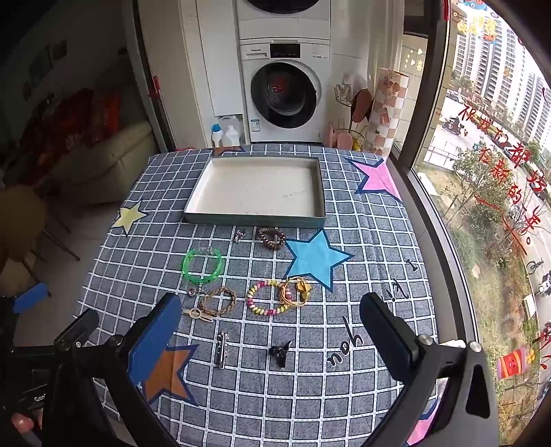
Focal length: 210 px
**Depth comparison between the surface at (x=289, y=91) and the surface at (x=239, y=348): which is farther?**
The surface at (x=289, y=91), I'd say.

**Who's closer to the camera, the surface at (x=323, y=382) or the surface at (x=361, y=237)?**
That would be the surface at (x=323, y=382).

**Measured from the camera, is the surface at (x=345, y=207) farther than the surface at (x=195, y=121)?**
nope

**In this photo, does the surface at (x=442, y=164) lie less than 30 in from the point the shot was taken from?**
nope

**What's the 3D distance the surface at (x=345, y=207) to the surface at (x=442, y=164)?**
Somewhere around 63.5 in.

